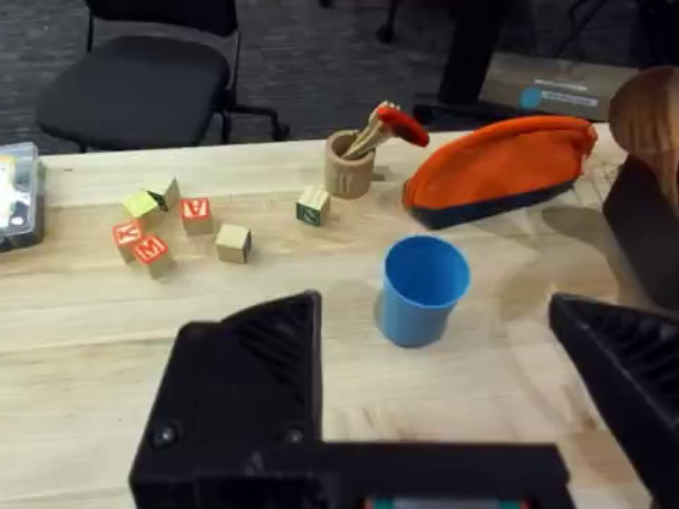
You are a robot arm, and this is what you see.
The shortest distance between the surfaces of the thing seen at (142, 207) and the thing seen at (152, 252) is 3 centimeters.
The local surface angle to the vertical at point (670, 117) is 24 degrees.
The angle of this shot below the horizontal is 55 degrees.
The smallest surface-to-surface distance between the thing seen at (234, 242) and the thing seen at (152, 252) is 5 centimeters.
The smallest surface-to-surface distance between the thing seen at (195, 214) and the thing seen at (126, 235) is 4 centimeters.
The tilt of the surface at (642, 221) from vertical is 5 degrees.
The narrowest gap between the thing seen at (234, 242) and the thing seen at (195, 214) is 2 centimeters.
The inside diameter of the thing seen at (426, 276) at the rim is 7 centimeters.
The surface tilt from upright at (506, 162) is 34 degrees.
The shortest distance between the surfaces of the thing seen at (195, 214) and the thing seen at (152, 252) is 3 centimeters.
